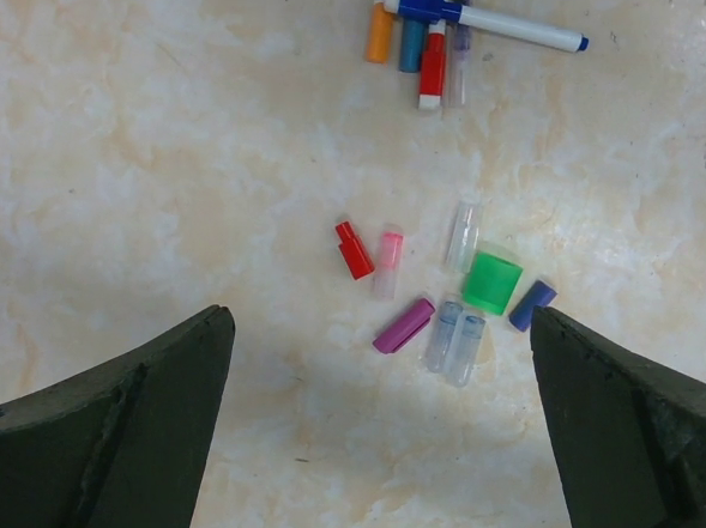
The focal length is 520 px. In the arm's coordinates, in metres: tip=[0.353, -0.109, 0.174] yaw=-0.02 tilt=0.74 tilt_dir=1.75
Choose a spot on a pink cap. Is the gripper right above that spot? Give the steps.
Pink cap: at (387, 261)
Going straight down, the gripper lands at: (429, 249)
Error right in the image ~ -0.024 m
Error up in the image ~ -0.007 m
Image right, in the arm's axes = (cos(yaw), sin(yaw)) = (cos(-0.02), sin(-0.02)) = (1.000, -0.020)
Image up, in the arm's axes = (-sin(yaw), cos(yaw)) = (0.020, 1.000)
Move = error right * image right + error up * image up = -0.024 * (1.000, -0.020) + (-0.007) * (0.020, 1.000) = (-0.024, -0.007) m
Target = tip + move = (0.353, -0.109) + (-0.024, -0.007) = (0.329, -0.116) m
Length of the move = sqrt((-0.024)**2 + (-0.007)**2) = 0.025 m
Lined up (within 0.02 m)? 0.025 >= 0.02, so no
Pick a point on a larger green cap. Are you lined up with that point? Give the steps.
Larger green cap: at (492, 283)
Going straight down, the gripper lands at: (429, 249)
Error right in the image ~ 0.037 m
Error up in the image ~ -0.017 m
Image right, in the arm's axes = (cos(yaw), sin(yaw)) = (cos(-0.02), sin(-0.02)) = (1.000, -0.020)
Image up, in the arm's axes = (-sin(yaw), cos(yaw)) = (0.020, 1.000)
Move = error right * image right + error up * image up = 0.037 * (1.000, -0.020) + (-0.017) * (0.020, 1.000) = (0.037, -0.018) m
Target = tip + move = (0.353, -0.109) + (0.037, -0.018) = (0.390, -0.127) m
Length of the move = sqrt(0.037**2 + (-0.018)**2) = 0.041 m
Lined up (within 0.02 m)? 0.041 >= 0.02, so no
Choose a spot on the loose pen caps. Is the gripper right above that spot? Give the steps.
Loose pen caps: at (405, 327)
Going straight down, the gripper lands at: (429, 249)
Error right in the image ~ -0.012 m
Error up in the image ~ -0.046 m
Image right, in the arm's axes = (cos(yaw), sin(yaw)) = (cos(-0.02), sin(-0.02)) = (1.000, -0.020)
Image up, in the arm's axes = (-sin(yaw), cos(yaw)) = (0.020, 1.000)
Move = error right * image right + error up * image up = -0.012 * (1.000, -0.020) + (-0.046) * (0.020, 1.000) = (-0.013, -0.046) m
Target = tip + move = (0.353, -0.109) + (-0.013, -0.046) = (0.340, -0.155) m
Length of the move = sqrt((-0.013)**2 + (-0.046)**2) = 0.048 m
Lined up (within 0.02 m)? 0.048 >= 0.02, so no
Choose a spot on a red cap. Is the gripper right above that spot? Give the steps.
Red cap: at (353, 250)
Going straight down, the gripper lands at: (429, 249)
Error right in the image ~ -0.043 m
Error up in the image ~ -0.001 m
Image right, in the arm's axes = (cos(yaw), sin(yaw)) = (cos(-0.02), sin(-0.02)) = (1.000, -0.020)
Image up, in the arm's axes = (-sin(yaw), cos(yaw)) = (0.020, 1.000)
Move = error right * image right + error up * image up = -0.043 * (1.000, -0.020) + (-0.001) * (0.020, 1.000) = (-0.043, 0.000) m
Target = tip + move = (0.353, -0.109) + (-0.043, 0.000) = (0.310, -0.109) m
Length of the move = sqrt((-0.043)**2 + 0.000**2) = 0.043 m
Lined up (within 0.02 m)? 0.043 >= 0.02, so no
